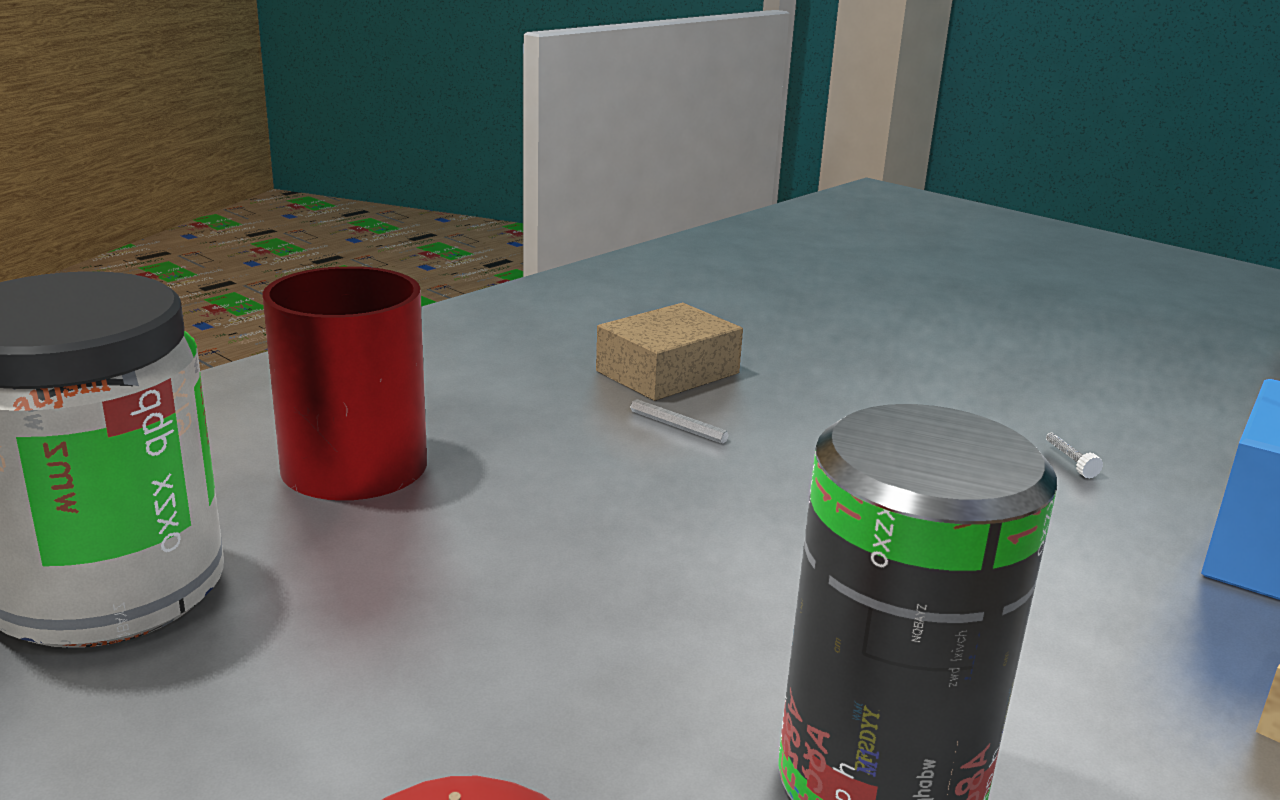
The camera is separated from the driver bit by sixty centimetres.
In the depth comparison of the jar and the mug, the closer one is the jar.
Judging by eye, the box seen at <668, 350> is sixty-two centimetres from the camera.
Physically, the mug is about eleven centimetres in length.
The mug measures seven centimetres across.
End to end, the box seen at <668, 350> spans about nine centimetres.
